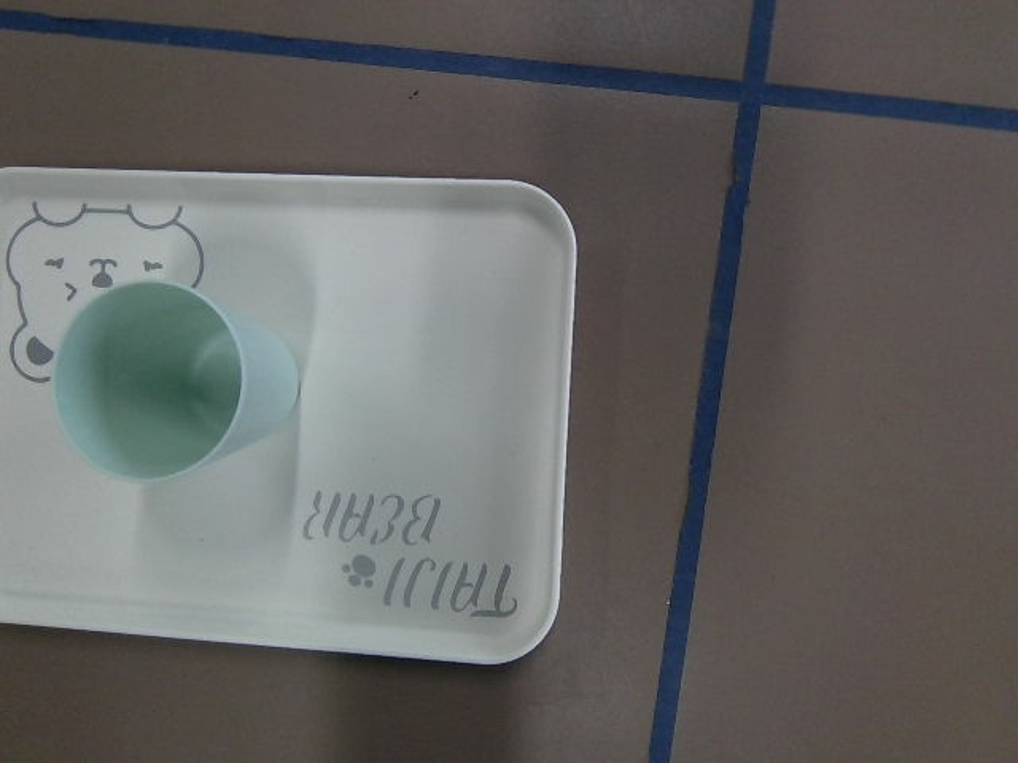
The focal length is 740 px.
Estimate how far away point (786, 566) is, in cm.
33.7
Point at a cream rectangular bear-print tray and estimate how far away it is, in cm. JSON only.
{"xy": [463, 317], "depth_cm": 35.1}
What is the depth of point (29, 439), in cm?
36.7
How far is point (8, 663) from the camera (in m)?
0.365
